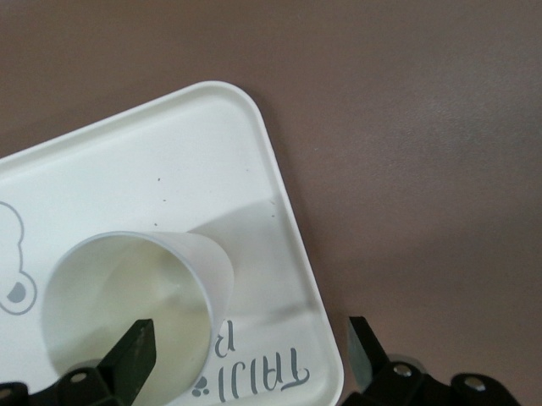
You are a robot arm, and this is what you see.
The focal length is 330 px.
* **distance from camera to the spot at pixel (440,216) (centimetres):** 20
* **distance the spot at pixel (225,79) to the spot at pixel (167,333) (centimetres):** 17
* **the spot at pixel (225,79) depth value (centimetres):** 21
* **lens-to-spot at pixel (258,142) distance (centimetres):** 21
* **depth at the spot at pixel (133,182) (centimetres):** 22
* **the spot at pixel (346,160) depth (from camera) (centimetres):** 21
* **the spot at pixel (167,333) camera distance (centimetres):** 20
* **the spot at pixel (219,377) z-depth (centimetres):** 21
